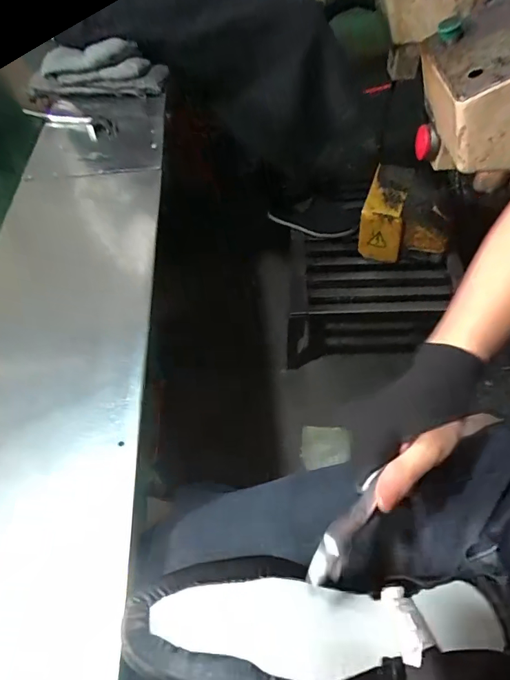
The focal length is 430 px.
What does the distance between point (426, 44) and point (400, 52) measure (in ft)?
1.189

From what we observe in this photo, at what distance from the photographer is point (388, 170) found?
3.867ft

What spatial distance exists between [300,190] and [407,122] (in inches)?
12.44

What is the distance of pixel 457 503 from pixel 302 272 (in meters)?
0.859

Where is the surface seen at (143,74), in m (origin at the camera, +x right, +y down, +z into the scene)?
(-0.213, -0.509, 0.828)

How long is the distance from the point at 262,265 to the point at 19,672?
0.989 metres

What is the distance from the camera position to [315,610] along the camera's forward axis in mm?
307

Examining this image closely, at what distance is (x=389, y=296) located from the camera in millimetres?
1076

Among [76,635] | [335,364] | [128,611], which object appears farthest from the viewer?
[335,364]

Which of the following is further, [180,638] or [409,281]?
[409,281]

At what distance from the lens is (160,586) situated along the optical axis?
1.017 feet

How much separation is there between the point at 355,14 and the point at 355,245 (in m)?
0.823

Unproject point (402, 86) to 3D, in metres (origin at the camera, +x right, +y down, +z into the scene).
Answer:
(0.378, -0.651, 1.110)

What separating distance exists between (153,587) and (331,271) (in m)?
0.981

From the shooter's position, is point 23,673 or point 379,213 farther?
point 379,213

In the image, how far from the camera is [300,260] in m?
1.189

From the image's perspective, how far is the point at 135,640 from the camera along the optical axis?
286 millimetres

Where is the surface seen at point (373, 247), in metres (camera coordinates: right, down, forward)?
(0.310, -0.241, 1.131)

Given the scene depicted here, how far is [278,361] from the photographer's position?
1.289m

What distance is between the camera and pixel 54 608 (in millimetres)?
356

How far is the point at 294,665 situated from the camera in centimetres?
27.7

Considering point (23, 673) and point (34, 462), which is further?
point (34, 462)

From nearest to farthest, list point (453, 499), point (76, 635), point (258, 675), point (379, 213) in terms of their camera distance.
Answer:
point (258, 675)
point (76, 635)
point (453, 499)
point (379, 213)
